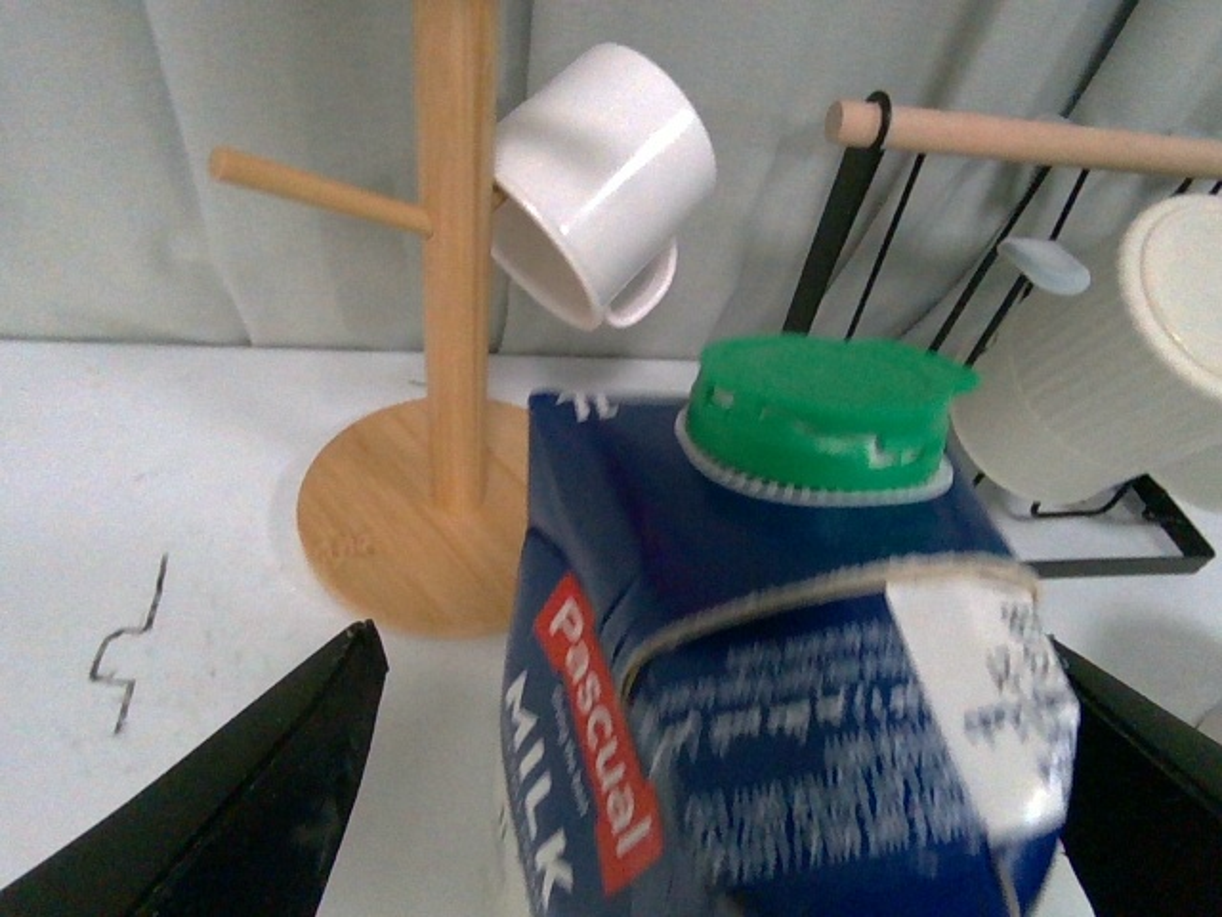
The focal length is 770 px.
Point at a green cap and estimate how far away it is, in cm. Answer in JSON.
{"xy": [787, 409], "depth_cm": 7.9}
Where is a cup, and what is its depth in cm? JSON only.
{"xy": [604, 157], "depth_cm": 22.9}
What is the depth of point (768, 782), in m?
0.059
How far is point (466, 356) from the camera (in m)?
0.253
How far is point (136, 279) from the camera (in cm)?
32.8
